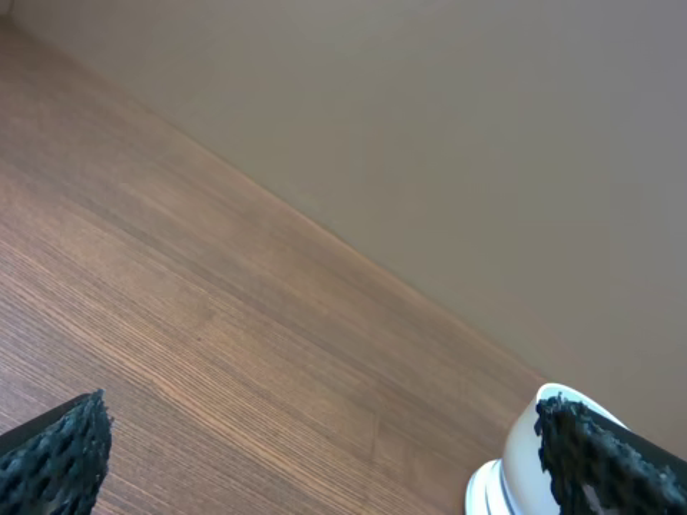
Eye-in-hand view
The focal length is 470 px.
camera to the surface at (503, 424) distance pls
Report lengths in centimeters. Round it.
~49 centimeters.
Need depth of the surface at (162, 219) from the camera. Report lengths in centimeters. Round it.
~43 centimeters.
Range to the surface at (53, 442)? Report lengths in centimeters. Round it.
~8 centimeters.
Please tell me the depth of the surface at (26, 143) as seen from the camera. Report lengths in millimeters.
~402 millimeters.
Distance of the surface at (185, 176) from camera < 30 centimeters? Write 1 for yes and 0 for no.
0
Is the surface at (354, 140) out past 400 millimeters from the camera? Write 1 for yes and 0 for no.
1
